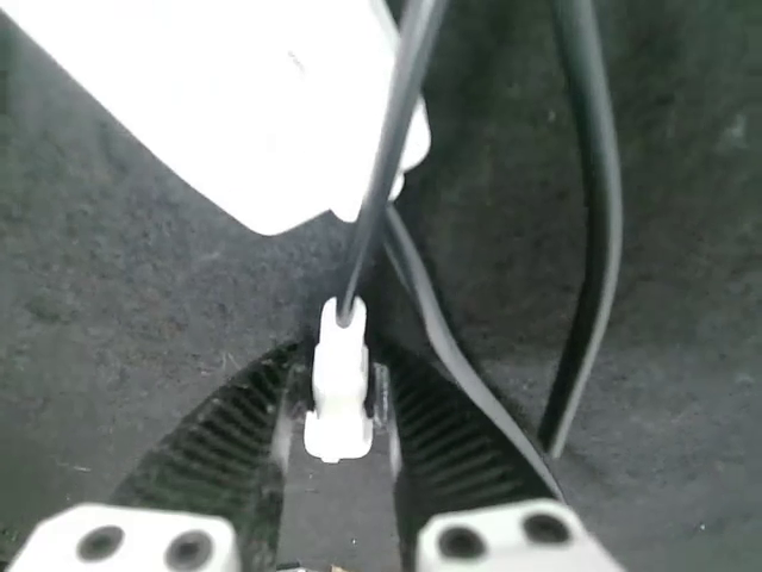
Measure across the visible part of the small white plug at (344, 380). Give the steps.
Real size: about 1.2 cm
Endpoints: (312, 380), (368, 380)
Apparent size = 368 - 312 = 56 px
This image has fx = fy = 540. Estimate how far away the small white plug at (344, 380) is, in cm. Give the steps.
Depth = focal length * real size / apparent size = 540 * 1.2 / 56 = 11.6 cm
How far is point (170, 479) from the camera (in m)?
0.086
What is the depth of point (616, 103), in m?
0.077
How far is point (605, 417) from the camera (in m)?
0.135
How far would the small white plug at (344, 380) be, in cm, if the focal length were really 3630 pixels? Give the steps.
Depth = focal length * real size / apparent size = 3630 * 1.2 / 56 = 77.8 cm
